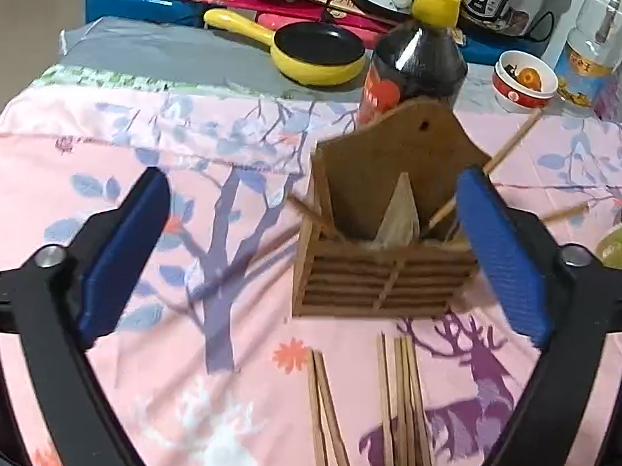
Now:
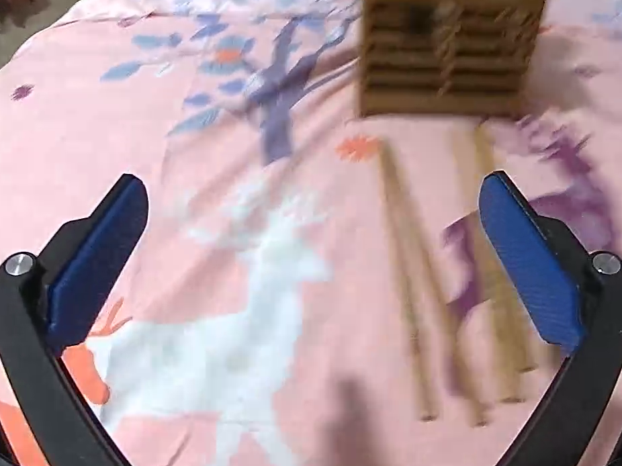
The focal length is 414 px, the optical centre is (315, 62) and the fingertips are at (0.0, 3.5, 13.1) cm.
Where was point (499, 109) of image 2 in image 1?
[427, 312]
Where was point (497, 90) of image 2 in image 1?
[427, 304]
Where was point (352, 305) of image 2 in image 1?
out of view
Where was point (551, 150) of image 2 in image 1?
[470, 353]
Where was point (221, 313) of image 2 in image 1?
out of view
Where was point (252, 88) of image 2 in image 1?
[193, 281]
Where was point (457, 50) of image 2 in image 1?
[395, 284]
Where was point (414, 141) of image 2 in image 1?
[343, 348]
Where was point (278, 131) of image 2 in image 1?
[221, 335]
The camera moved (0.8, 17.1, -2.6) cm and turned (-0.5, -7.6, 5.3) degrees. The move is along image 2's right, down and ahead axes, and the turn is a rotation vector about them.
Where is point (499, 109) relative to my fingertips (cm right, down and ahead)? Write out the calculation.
In image 1: (427, 312)
Lens distortion: too large to triangulate
Estimated depth ≈ 32.2 cm
Right of the camera ≈ 15.5 cm
Down from the camera ≈ 4.0 cm
From the fingertips = (right, down, depth) - fingertips = (15.5, 4.0, 32.2) - (0.0, 3.5, 13.1) = (15.5, 0.5, 19.1) cm
Between the fingers? no
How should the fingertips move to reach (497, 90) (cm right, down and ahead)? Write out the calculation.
In image 1: (427, 304)
Lens distortion: too large to triangulate
Estimated depth ≈ 31.7 cm
Right of the camera ≈ 15.0 cm
Down from the camera ≈ 2.3 cm
From the fingertips = (right, down, depth) - fingertips = (15.0, 2.3, 31.7) - (0.0, 3.5, 13.1) = (15.0, -1.2, 18.6) cm
Between the fingers? no
